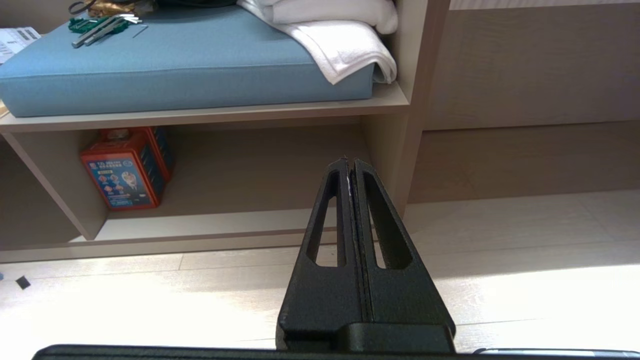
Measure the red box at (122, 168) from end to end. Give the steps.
Real span ≈ 19.8 cm
Edge pixels: (111, 141), (139, 208)
Span in the image = √((139 − 111)² + (208 − 141)²) = 73 px
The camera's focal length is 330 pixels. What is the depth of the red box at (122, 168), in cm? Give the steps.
Distance = focal length × real span / span in the image = 330 × 19.8 / 73 = 89.5 cm
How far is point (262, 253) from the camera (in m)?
0.900
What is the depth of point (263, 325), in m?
0.748
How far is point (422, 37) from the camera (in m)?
0.564
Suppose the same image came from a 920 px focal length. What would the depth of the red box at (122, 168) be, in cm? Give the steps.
Distance = focal length × real span / span in the image = 920 × 19.8 / 73 = 249.5 cm
